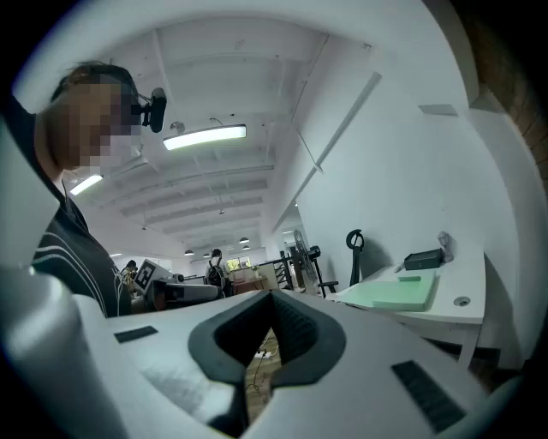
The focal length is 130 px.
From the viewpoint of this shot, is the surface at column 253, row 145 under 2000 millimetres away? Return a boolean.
False
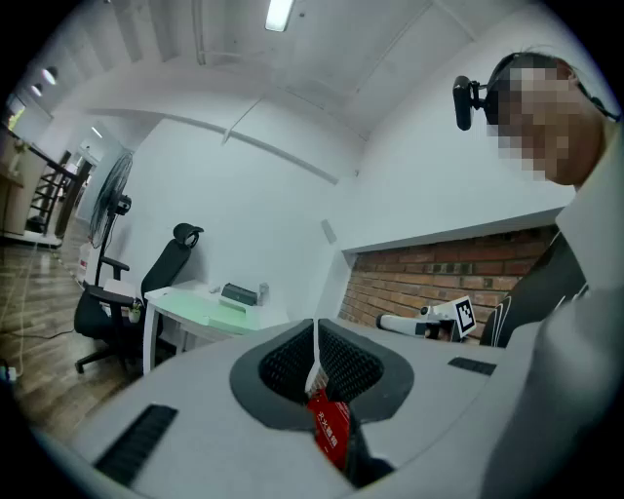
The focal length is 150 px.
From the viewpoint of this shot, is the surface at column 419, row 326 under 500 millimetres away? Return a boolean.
True
